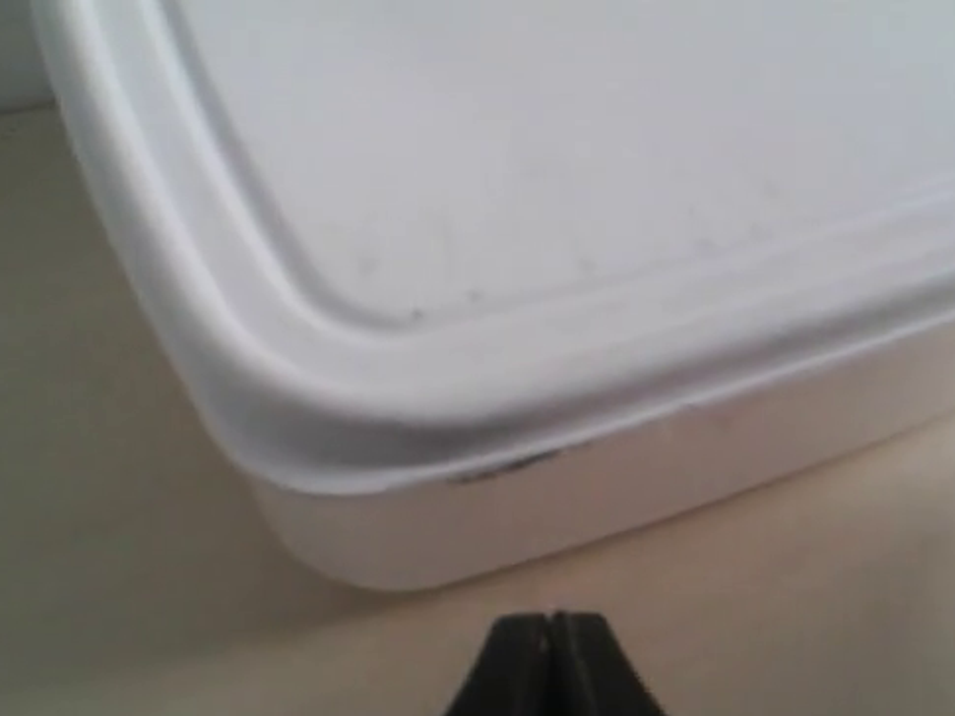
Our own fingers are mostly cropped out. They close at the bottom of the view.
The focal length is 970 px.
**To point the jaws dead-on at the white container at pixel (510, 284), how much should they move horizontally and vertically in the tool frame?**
Left: 0.005 m; up: 0.049 m.

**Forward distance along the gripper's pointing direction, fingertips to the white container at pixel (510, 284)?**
0.007 m.

